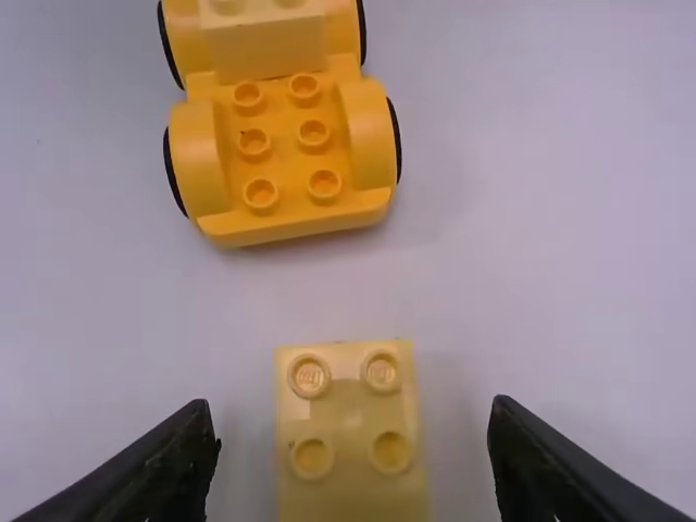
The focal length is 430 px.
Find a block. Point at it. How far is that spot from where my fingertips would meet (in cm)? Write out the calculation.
Where the fingertips would meet: pixel (352, 422), depth ≈ 9.5 cm
Block: pixel (349, 432), depth ≈ 8.8 cm
Ahead = object depth - fingertip depth = 8.8 - 9.5 = -0.7 cm
Right of the fingertips ≈ -0.1 cm
Down from the fingertips ≈ -0.1 cm
Distance = √(ahead² + right² + down²) = √((-0.7)² + (-0.1)² + (-0.1)²) = 0.7 cm
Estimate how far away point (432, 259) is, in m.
0.127
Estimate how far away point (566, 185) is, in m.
0.137
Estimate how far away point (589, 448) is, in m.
0.109
